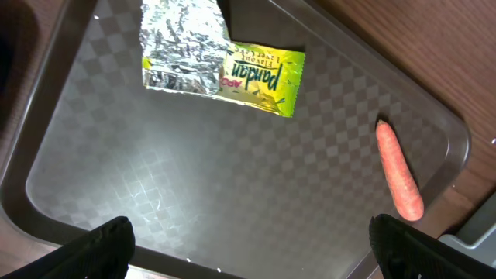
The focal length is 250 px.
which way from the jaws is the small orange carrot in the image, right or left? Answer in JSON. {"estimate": "right"}
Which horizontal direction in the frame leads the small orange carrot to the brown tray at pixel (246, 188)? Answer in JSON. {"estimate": "left"}
